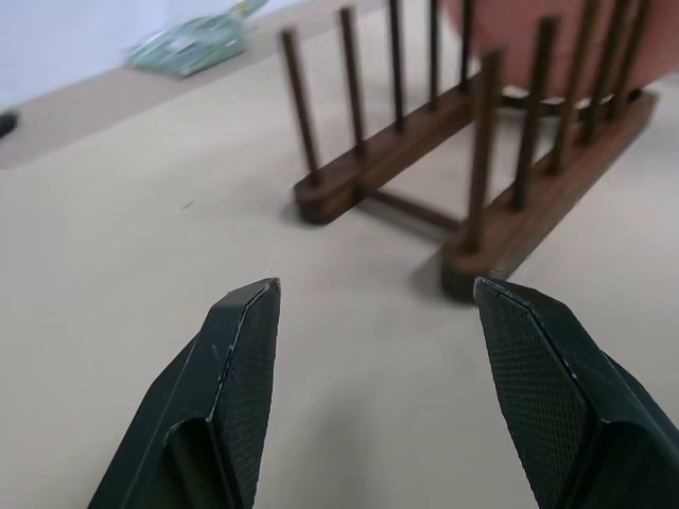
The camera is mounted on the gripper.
From the camera's viewpoint, the farther of the rack @ (x=480, y=159) and the spot at pixel (x=542, y=350) is the rack @ (x=480, y=159).
The spot at pixel (x=330, y=439) is at a depth of 11.9cm.
Between the spot at pixel (x=538, y=425) and the spot at pixel (x=550, y=238), the one more in the foreground is the spot at pixel (x=538, y=425).
